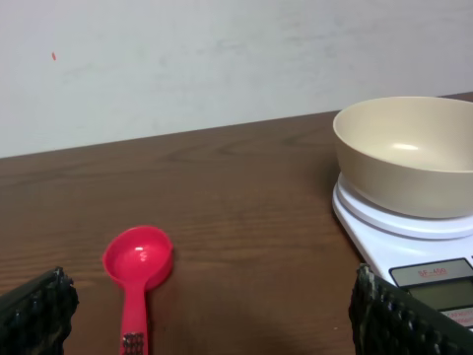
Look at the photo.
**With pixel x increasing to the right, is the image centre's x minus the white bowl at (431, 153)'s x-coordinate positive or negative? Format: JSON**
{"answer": "negative"}

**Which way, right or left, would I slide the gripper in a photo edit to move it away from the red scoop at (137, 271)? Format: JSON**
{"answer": "right"}

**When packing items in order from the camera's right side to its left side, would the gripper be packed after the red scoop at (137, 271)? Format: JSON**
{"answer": "no"}

